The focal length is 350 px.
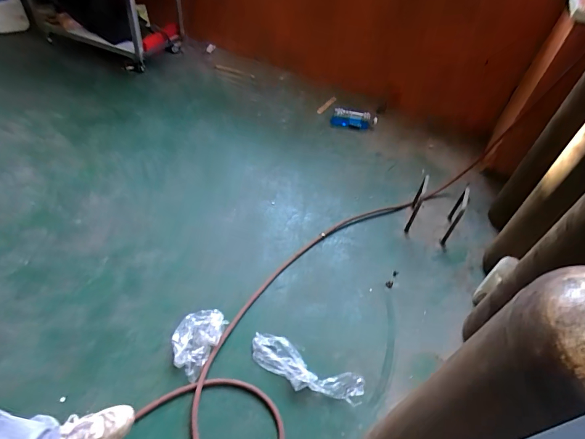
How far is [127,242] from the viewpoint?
160.7 centimetres

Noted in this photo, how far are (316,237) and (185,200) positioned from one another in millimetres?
779

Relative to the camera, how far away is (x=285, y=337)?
4.446 feet

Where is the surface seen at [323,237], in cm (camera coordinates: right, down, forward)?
(15.3, 8.7, 175.3)

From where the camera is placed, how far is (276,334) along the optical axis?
136.4cm

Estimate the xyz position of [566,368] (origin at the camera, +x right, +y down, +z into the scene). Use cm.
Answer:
(30.1, 16.4, 38.9)

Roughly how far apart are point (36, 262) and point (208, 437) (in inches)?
41.63

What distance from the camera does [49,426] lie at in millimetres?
902

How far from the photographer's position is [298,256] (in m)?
1.648

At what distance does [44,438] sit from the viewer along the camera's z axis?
0.865m

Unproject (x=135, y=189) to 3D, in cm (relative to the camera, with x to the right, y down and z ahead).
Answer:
(-82.1, -15.6, 186.0)

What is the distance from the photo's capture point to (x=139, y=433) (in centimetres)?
108.3

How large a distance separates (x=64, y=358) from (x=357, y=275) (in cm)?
116.9

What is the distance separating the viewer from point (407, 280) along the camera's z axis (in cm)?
162.2

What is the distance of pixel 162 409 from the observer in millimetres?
1131

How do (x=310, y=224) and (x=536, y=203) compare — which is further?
(x=310, y=224)

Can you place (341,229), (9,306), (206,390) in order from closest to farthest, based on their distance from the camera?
(206,390) → (9,306) → (341,229)

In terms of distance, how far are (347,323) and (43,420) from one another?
1000mm

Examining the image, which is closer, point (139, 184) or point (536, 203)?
point (536, 203)

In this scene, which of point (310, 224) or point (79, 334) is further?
point (310, 224)

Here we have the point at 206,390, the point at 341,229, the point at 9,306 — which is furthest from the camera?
the point at 341,229

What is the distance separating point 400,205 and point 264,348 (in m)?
1.148

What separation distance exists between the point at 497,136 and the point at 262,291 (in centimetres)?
160.1
